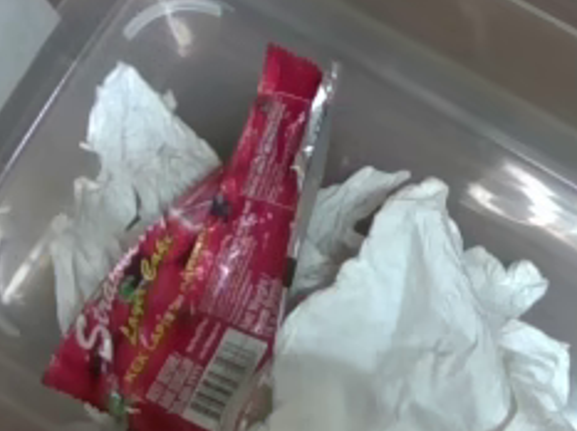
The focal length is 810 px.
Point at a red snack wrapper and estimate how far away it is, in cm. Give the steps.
Pixel: (164, 352)
Opposite edges: (122, 421), (316, 101)
Apparent span = √((316 − 122)² + (421 − 101)²) = 374 px
Physical span ≈ 12.0 cm
Depth = focal length × physical span / apparent span = 810 × 12.0 / 374 = 26.0 cm
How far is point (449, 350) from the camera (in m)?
0.26
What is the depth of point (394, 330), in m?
0.26
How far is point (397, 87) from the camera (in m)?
0.31
